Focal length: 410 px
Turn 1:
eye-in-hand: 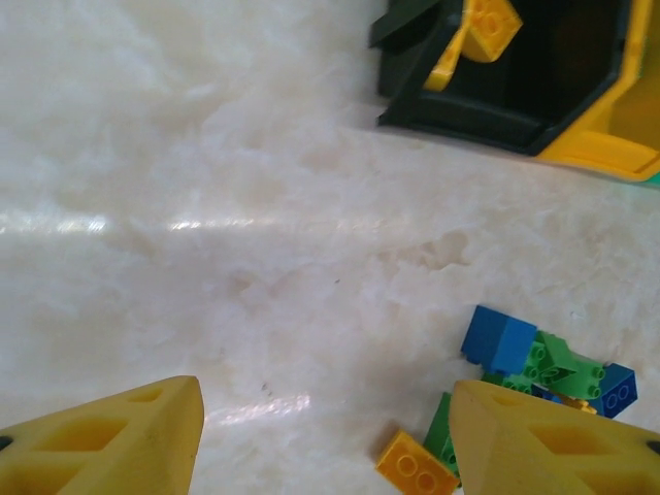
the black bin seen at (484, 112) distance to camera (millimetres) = 234
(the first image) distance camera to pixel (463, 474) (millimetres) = 87
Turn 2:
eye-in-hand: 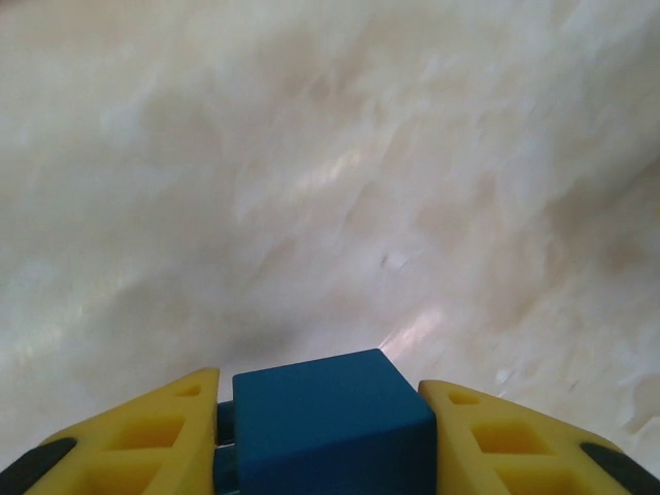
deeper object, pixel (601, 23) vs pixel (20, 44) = pixel (601, 23)
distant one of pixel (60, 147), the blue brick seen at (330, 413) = pixel (60, 147)
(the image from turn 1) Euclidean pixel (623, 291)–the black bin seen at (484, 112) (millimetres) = 266
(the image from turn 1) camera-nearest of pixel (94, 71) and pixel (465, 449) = pixel (465, 449)
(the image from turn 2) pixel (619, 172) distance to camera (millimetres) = 189
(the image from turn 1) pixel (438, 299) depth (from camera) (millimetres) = 295
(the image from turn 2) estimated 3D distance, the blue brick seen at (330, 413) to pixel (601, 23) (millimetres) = 208
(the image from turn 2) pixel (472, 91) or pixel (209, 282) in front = pixel (209, 282)
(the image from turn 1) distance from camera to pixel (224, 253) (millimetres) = 231
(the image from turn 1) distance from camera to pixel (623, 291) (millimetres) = 378
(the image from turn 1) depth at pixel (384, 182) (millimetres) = 264
